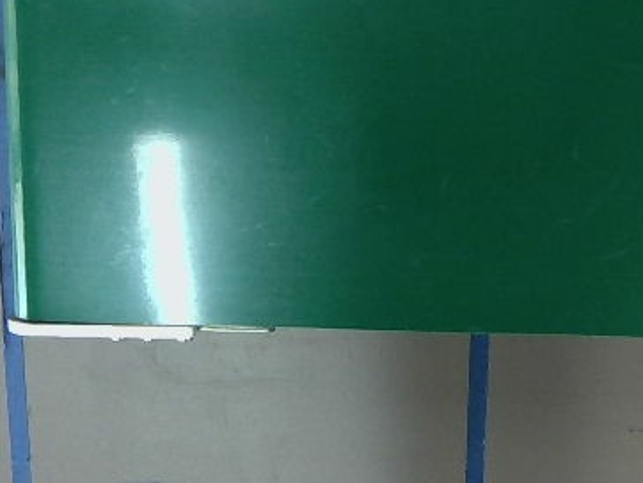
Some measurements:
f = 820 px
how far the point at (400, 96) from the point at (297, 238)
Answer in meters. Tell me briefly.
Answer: Approximately 0.073 m.
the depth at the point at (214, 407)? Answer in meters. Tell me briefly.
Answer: Roughly 0.439 m from the viewpoint.
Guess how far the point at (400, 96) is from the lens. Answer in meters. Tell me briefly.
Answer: Looks like 0.335 m.
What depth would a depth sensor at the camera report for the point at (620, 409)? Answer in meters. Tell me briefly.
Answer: Roughly 0.430 m.
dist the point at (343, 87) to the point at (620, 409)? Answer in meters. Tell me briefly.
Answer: Close to 0.231 m.
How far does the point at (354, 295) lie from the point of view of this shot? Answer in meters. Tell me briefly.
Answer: 0.351 m.
